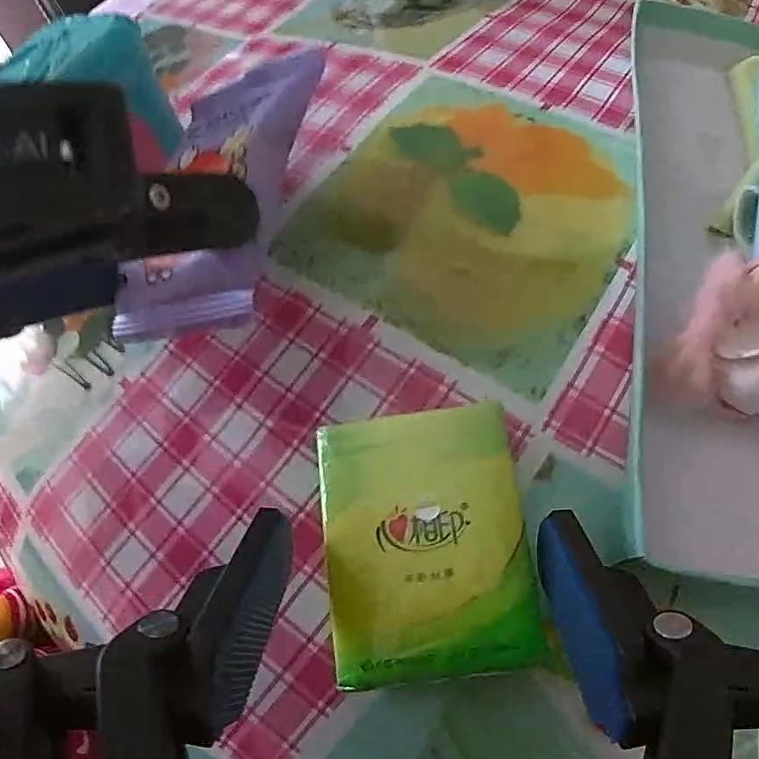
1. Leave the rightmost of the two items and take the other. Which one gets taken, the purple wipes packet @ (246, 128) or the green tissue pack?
the purple wipes packet
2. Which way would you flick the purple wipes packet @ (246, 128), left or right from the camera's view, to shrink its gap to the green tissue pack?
right
